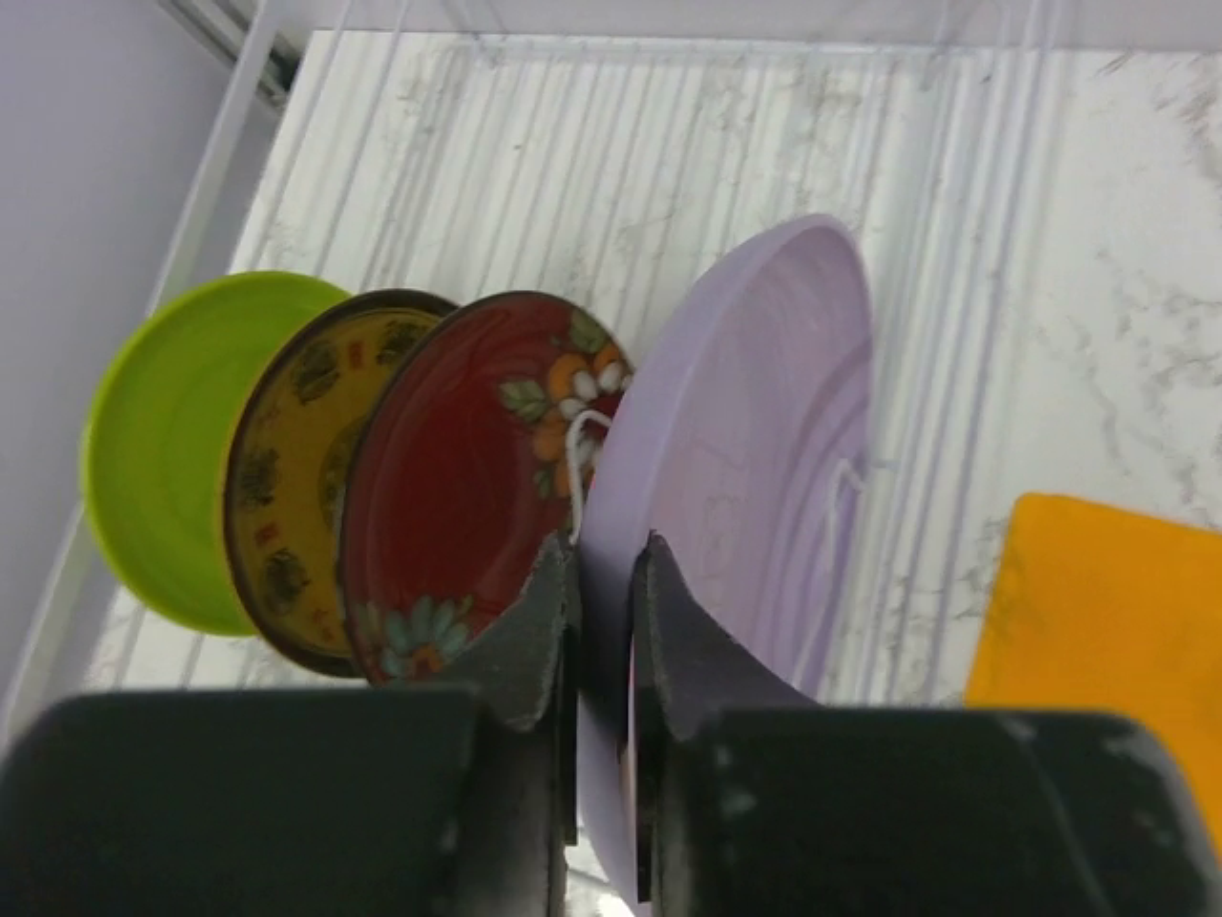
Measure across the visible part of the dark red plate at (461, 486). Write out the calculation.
Actual span ≈ 13.9 cm
Edge pixels: (366, 675), (555, 297)
Span in the image = √((555 - 366)² + (675 - 297)²) = 423 px
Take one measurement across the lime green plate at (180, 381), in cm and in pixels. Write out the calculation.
Actual span ≈ 12.5 cm
Edge pixels: (148, 604), (240, 276)
Span in the image = √((240 - 148)² + (604 - 276)²) = 341 px
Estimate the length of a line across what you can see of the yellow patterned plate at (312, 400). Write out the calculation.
Actual span ≈ 12.3 cm
Edge pixels: (271, 642), (364, 295)
Span in the image = √((364 - 271)² + (642 - 295)²) = 359 px
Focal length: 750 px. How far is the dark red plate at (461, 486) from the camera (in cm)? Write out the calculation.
Depth = focal length · actual span / span in the image = 750 · 13.9 / 423 = 24.6 cm
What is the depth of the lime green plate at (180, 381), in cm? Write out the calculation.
Depth = focal length · actual span / span in the image = 750 · 12.5 / 341 = 27.5 cm
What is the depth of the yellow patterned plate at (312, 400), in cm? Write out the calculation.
Depth = focal length · actual span / span in the image = 750 · 12.3 / 359 = 25.7 cm
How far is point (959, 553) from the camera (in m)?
0.306
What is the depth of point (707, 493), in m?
0.171
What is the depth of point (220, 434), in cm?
29.0
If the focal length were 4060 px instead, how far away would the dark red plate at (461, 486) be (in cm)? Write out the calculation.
Depth = focal length · actual span / span in the image = 4060 · 13.9 / 423 = 133.4 cm
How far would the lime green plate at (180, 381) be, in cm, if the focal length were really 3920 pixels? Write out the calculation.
Depth = focal length · actual span / span in the image = 3920 · 12.5 / 341 = 143.7 cm
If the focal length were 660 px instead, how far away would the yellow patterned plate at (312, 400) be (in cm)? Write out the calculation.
Depth = focal length · actual span / span in the image = 660 · 12.3 / 359 = 22.6 cm
